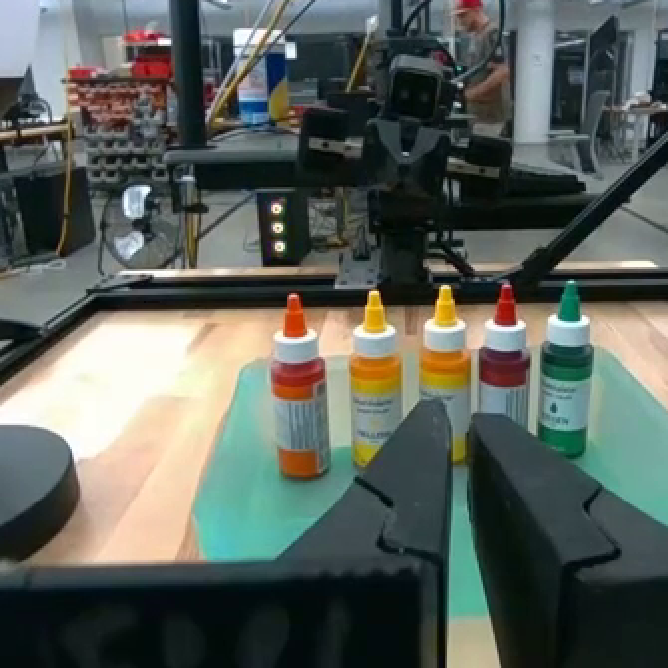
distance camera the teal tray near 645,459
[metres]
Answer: Roughly 0.402 metres from the viewpoint.
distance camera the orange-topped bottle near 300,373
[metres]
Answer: Roughly 0.422 metres from the viewpoint.
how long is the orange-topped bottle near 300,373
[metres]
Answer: Maybe 0.125 metres.
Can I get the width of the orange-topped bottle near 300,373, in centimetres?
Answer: Close to 3.5 centimetres.
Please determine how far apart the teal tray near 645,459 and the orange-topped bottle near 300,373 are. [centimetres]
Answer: Somewhere around 22.5 centimetres.
